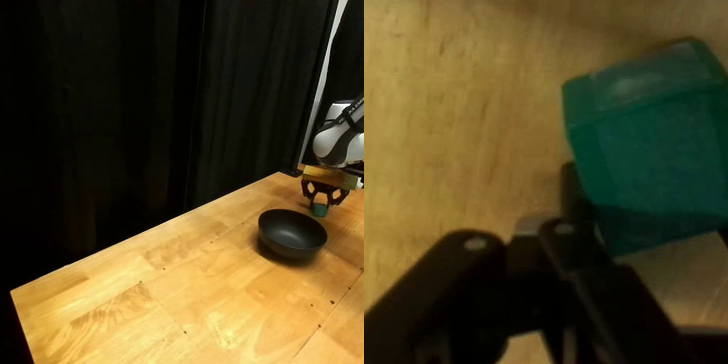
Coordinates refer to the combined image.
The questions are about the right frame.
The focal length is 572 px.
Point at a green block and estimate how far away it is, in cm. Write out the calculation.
Pixel: (662, 153)
Edges: (634, 59), (683, 238)
Size in the image = √((683 − 634)² + (238 − 59)²) = 186 px
Real size ≈ 4.8 cm
Distance from the camera = focal length × real size ÷ size in the image = 572 × 4.8 ÷ 186 = 14.8 cm
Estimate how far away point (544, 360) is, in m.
0.23
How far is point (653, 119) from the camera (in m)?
0.14
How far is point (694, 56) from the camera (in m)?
0.14
